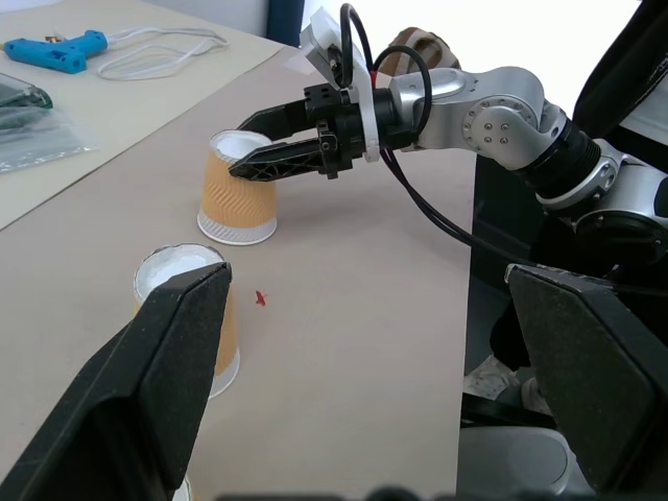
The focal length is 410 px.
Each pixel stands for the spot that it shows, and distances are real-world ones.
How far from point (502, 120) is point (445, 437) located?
0.752 ft

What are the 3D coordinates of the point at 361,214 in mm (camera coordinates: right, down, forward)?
(28, -39, 429)

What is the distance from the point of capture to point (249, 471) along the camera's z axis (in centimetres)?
23.2

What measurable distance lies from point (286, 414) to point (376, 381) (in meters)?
0.068

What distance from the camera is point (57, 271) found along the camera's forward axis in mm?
307

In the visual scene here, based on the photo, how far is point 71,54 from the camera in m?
0.526

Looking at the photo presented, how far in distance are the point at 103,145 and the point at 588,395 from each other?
48.2 centimetres

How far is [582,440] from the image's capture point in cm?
7.4

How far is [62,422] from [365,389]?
24.7cm

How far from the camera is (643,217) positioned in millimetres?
318

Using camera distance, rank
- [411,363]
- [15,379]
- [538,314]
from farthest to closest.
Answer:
[411,363]
[15,379]
[538,314]

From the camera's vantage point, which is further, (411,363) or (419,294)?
(419,294)

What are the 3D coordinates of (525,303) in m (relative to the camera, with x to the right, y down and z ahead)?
(0.044, 0.012, 0.096)

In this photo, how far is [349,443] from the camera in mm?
254

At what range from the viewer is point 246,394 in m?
0.265

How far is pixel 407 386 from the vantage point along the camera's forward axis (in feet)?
0.959

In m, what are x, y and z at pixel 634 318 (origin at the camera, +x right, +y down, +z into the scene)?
(0.051, 0.011, 0.069)

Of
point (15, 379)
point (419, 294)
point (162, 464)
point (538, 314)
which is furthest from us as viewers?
point (419, 294)

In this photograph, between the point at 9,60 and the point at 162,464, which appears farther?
the point at 9,60

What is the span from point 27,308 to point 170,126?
28.0 cm

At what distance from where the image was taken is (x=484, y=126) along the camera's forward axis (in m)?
0.312

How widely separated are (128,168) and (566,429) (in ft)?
1.433

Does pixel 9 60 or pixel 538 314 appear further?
pixel 9 60
